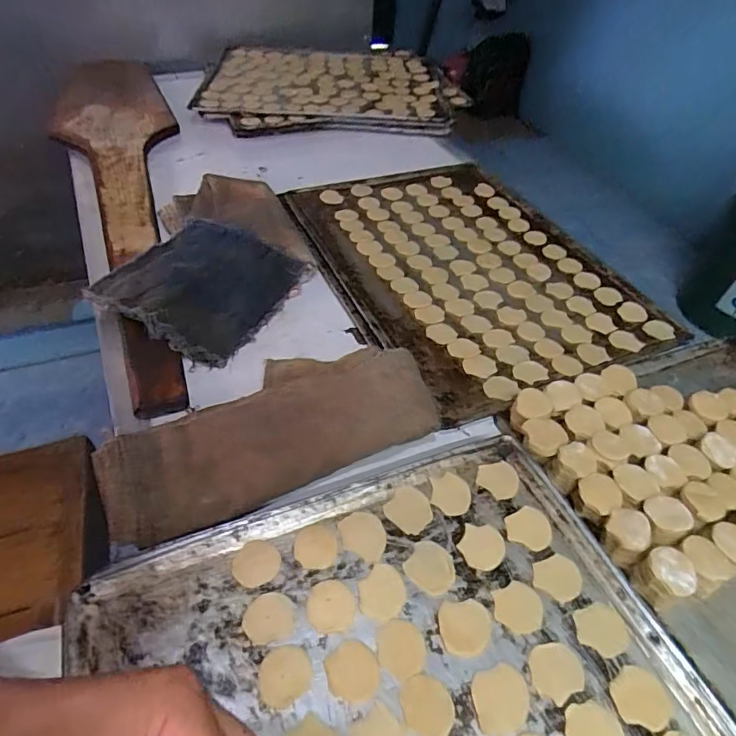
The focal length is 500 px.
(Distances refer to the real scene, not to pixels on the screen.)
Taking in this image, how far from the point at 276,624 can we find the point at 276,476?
0.390 feet

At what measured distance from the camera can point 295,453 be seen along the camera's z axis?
1.351 ft

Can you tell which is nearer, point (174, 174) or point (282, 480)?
point (282, 480)

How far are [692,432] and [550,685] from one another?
0.266 m

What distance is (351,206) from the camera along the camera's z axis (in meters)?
0.717

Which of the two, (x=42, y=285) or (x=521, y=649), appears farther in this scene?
(x=42, y=285)

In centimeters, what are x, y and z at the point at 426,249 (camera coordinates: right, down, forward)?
(7.6, -15.5, 65.5)

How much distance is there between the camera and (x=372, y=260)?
0.634 meters

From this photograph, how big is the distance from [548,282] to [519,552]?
37.7 centimetres

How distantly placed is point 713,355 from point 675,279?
74.67 inches

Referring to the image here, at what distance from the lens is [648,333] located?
563mm

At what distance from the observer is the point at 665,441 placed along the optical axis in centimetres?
42.9

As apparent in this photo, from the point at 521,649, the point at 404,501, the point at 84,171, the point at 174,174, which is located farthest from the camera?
the point at 174,174

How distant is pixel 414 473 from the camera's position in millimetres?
386

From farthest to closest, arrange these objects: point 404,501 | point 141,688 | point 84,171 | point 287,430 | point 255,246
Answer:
point 84,171, point 255,246, point 287,430, point 404,501, point 141,688

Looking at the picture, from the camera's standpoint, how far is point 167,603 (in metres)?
0.309

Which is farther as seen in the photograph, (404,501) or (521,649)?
(404,501)

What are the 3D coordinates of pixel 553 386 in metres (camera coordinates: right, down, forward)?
(0.173, 0.018, 0.466)

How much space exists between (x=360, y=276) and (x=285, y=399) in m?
0.225

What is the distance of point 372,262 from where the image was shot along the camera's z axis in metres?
0.629

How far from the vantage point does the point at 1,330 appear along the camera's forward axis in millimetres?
1269

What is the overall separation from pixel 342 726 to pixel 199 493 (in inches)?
7.23

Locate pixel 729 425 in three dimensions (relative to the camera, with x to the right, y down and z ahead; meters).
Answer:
(0.325, 0.052, 0.451)
